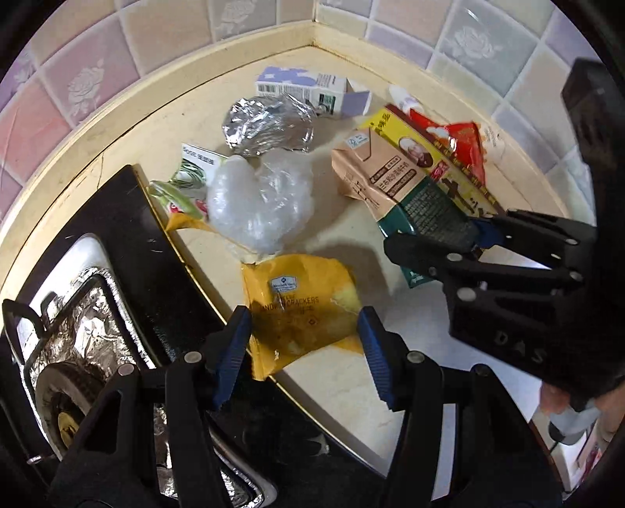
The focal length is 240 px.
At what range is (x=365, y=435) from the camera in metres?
0.127

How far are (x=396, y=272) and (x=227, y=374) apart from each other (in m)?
0.136

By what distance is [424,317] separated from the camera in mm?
159

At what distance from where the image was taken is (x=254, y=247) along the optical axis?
0.136 metres

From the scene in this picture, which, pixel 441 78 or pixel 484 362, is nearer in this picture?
pixel 484 362

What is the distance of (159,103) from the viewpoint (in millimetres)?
214

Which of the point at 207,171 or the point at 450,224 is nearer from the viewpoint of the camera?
the point at 450,224

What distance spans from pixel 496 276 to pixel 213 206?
141mm

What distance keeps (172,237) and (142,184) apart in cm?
7.4

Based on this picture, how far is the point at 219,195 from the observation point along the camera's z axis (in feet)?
0.415

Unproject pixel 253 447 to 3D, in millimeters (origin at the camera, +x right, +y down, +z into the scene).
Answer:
(-36, 131, 114)

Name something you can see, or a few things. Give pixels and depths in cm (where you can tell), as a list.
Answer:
- yellow cracker packet [301,309]: 12.2 cm
- crumpled clear plastic bag [257,203]
- white-and-purple carton [301,87]: 18.9 cm

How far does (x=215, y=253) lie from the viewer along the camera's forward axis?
0.544 feet

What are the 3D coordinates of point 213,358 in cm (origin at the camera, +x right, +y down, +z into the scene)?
(-3.4, 4.0, 7.5)

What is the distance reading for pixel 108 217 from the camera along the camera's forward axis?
6.44 inches

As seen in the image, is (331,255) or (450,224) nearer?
(450,224)

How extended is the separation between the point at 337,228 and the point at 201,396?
14.4 cm

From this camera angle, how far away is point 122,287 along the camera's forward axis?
142 mm
